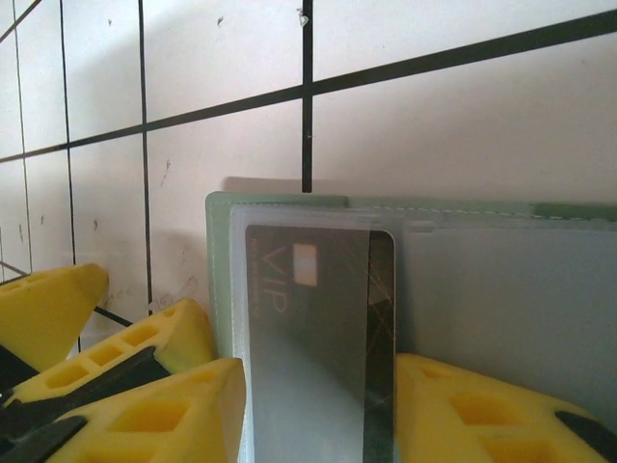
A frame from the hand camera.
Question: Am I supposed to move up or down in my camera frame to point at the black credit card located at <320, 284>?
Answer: up

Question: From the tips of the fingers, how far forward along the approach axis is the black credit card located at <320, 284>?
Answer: 2.4 cm

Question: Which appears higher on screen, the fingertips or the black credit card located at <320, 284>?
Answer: the black credit card located at <320, 284>

